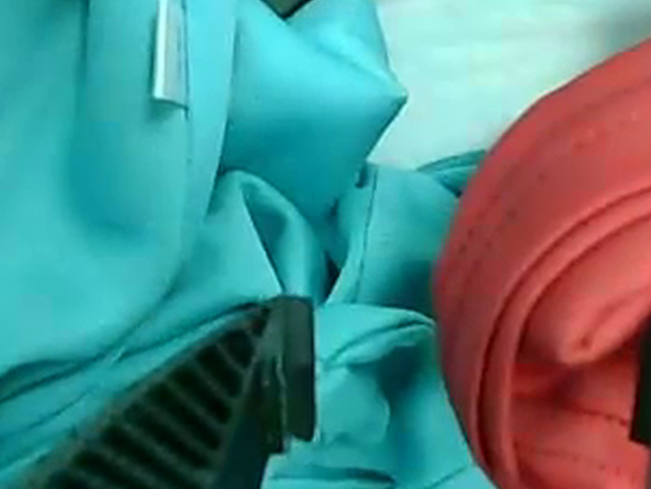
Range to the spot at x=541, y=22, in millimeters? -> ~171 millimeters
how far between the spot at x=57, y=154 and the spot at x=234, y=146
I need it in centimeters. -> ~3.3 centimeters
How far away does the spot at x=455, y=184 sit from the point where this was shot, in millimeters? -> ~173 millimeters
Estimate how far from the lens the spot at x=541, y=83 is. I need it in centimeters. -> ~17.2 centimeters
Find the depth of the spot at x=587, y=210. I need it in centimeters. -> ~11.5 centimeters
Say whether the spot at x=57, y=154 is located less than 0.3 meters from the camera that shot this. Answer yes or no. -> yes
